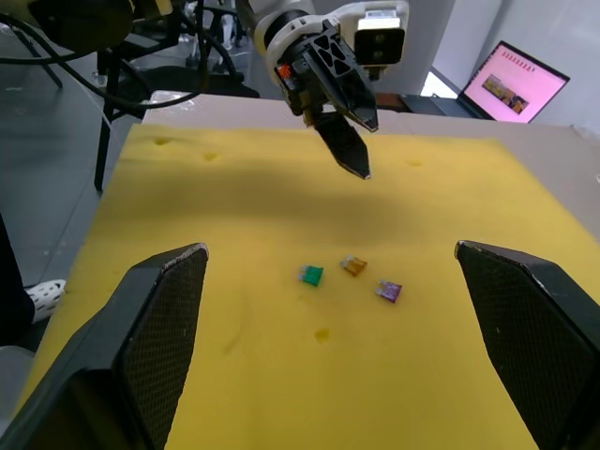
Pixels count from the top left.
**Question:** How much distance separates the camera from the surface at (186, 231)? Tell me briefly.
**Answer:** 317 millimetres.

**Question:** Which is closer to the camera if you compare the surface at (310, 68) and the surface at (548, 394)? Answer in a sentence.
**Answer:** Pretty sure it's the surface at (548, 394).

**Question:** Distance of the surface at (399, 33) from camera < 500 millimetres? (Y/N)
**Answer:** Y

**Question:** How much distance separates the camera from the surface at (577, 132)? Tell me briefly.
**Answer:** 662 millimetres from the camera.

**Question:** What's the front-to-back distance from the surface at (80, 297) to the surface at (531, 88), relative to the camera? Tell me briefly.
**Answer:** 799 millimetres.

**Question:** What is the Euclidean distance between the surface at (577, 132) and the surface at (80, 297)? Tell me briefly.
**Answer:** Approximately 806 millimetres.

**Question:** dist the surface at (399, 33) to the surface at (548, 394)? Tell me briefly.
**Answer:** Just about 262 millimetres.

